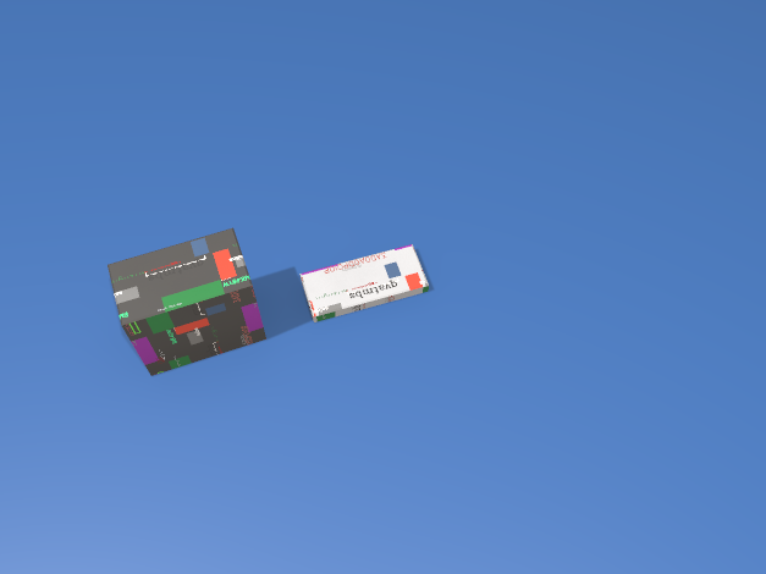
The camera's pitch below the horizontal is 60°.
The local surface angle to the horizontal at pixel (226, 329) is 90°.
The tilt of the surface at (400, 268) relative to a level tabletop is 0°.
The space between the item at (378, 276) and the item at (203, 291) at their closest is 26 mm.
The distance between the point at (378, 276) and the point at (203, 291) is 101 mm.
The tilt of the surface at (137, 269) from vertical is 90°.
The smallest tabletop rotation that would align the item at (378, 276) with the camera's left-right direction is 18°.
